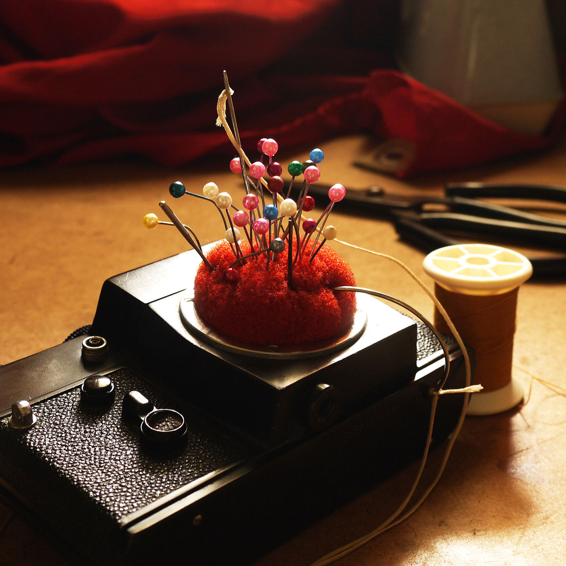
Q1. how far between the round metal eyelet on camera near column 324, row 406 and the round metal disc near column 274, row 349
I need it in meters.
A1. Approx. 0.020 m.

Q2. Please tell me how long the red sponge cushion is. I need it in meters.
A2. Approx. 0.042 m.

Q3. checking depth order, the tan thread wound on spool or the round metal eyelet on camera near column 324, row 406 nearer the camera?
A3. The round metal eyelet on camera.

